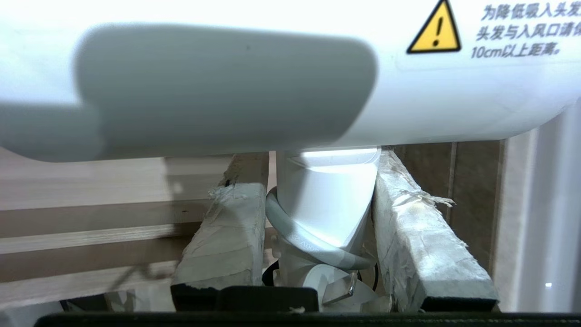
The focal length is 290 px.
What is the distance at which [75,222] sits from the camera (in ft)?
1.14

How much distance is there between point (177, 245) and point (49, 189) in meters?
0.17

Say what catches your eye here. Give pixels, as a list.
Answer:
- hair dryer [327,204]
- grey cord [313,245]

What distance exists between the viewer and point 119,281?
279 millimetres

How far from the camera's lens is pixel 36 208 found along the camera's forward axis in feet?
1.14

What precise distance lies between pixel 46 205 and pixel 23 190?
0.03m

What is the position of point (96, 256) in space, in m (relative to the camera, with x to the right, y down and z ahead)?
(-0.211, 0.099, 0.309)

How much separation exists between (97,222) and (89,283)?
104 millimetres

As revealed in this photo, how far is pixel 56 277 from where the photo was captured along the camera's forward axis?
271mm

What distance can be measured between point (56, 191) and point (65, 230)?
0.164 feet

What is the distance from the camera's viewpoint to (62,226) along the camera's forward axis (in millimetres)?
342

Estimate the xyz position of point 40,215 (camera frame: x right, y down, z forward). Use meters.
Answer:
(-0.301, 0.062, 0.343)

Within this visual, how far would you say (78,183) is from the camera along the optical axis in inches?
14.08

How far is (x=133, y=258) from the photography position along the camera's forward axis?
0.31 metres

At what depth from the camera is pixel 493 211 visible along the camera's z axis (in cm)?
27.2
